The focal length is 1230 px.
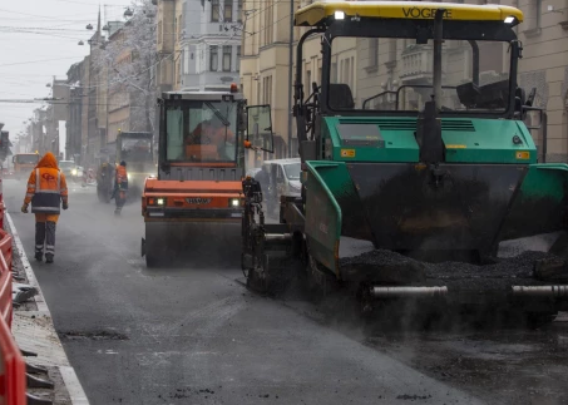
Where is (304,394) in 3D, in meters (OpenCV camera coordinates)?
(0.13, 1.29, 8.24)

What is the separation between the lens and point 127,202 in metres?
45.8

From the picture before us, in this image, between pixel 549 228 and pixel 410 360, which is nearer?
pixel 410 360

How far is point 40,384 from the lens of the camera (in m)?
8.10

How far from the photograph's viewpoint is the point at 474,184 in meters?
12.1

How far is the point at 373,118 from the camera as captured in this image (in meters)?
12.5

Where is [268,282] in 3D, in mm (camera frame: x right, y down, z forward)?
(-170, 904, 13829)

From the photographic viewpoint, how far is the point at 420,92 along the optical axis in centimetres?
1256

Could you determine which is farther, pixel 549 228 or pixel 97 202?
pixel 97 202

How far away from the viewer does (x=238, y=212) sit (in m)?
18.1

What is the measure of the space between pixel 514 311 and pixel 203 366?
146 inches

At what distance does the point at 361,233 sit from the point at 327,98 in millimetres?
1662

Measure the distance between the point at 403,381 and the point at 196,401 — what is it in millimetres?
1592

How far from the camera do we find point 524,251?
39.4ft

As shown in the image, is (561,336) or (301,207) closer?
(561,336)

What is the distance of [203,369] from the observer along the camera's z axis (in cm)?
922

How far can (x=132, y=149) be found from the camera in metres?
51.1

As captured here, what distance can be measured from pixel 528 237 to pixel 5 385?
9.15 meters

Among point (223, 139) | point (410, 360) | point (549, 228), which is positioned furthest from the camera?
point (223, 139)

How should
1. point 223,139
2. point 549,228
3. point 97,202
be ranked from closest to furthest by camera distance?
point 549,228
point 223,139
point 97,202

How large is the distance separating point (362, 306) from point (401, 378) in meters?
2.59

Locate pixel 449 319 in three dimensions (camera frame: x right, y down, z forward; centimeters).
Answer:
(160, 112, 1187)

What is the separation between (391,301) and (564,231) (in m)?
2.15
